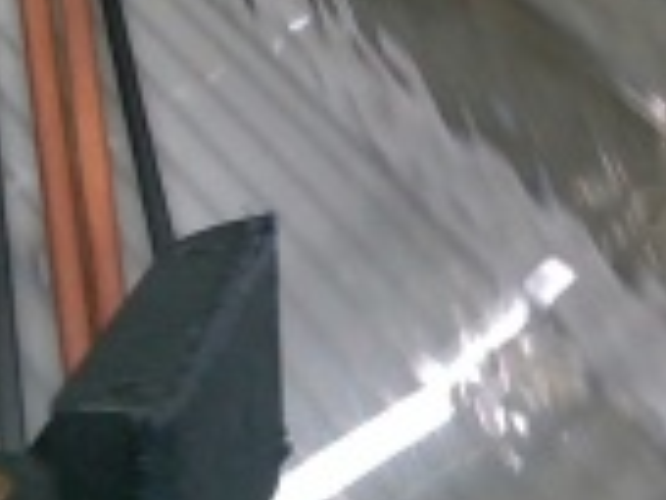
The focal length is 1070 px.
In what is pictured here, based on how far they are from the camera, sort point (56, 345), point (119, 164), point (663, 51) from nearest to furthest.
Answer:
1. point (663, 51)
2. point (56, 345)
3. point (119, 164)

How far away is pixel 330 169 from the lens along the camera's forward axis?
251 millimetres

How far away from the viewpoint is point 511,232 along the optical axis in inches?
8.96

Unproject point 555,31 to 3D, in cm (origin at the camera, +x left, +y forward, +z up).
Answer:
(-3.8, 17.8, 3.7)

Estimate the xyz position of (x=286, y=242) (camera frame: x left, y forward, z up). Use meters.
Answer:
(0.010, 0.240, 0.002)

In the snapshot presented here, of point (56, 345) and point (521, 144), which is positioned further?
point (56, 345)

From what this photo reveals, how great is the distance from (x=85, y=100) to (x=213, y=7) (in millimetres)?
45

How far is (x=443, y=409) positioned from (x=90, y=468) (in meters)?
0.15

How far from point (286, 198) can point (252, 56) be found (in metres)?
0.04

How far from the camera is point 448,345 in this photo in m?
0.23

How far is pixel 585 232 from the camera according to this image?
20.6cm

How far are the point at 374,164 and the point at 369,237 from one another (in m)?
0.02

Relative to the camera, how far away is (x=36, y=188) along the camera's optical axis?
24.8 cm

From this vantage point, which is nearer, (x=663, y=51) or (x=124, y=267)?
(x=663, y=51)

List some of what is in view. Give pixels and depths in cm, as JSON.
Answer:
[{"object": "chopsticks", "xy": [56, 110], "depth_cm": 25.6}]

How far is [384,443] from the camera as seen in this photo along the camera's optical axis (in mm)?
214

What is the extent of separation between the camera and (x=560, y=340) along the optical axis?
226 millimetres

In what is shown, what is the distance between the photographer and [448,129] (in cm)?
22.3
